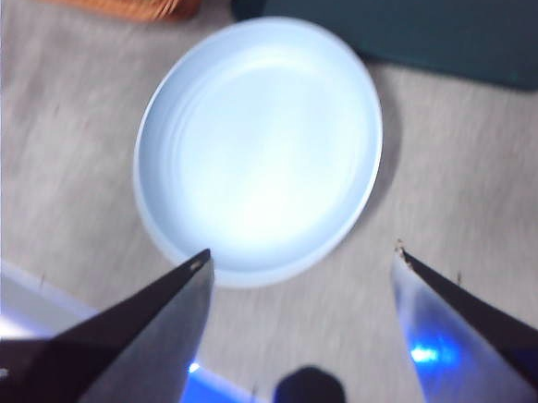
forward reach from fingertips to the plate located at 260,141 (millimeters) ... 219
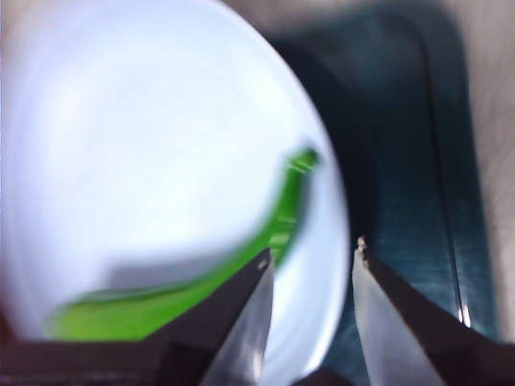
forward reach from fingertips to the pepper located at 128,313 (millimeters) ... 56
